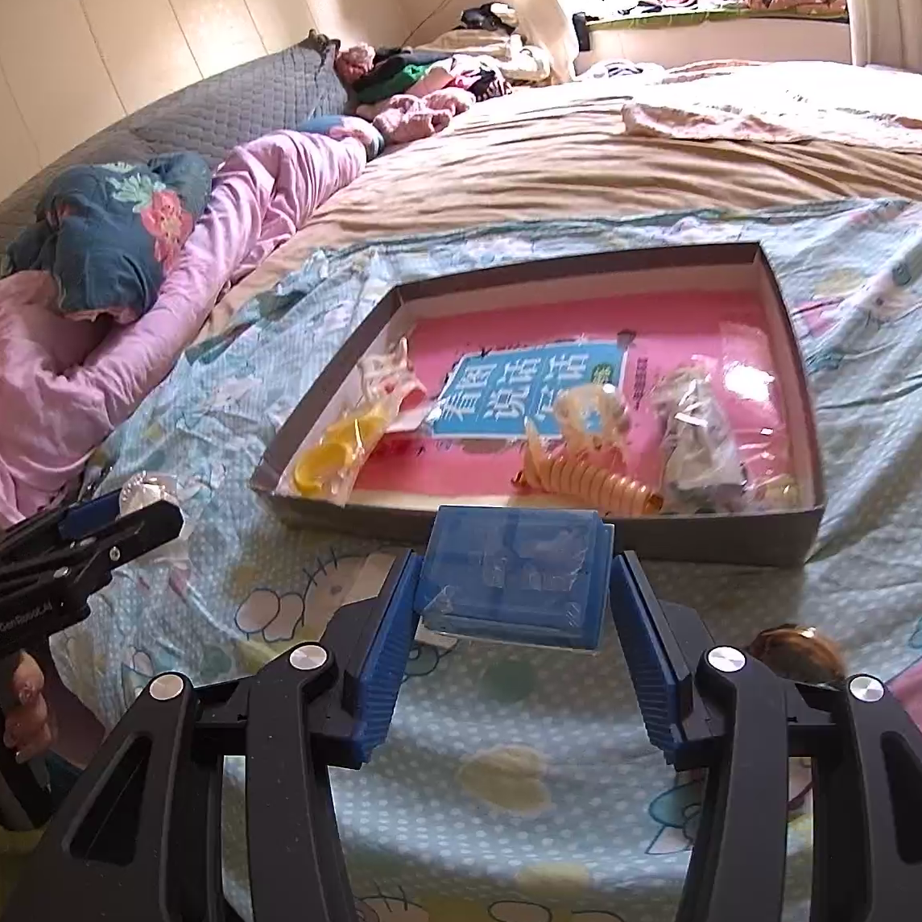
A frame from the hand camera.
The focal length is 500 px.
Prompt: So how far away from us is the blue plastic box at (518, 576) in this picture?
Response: about 10.4 cm

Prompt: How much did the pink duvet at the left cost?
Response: The photo can't show what the duvet cost.

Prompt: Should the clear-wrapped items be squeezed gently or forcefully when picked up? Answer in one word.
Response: Gently

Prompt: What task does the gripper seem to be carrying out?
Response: It seems to be moving a small blue case into or out of an open box on a bed.

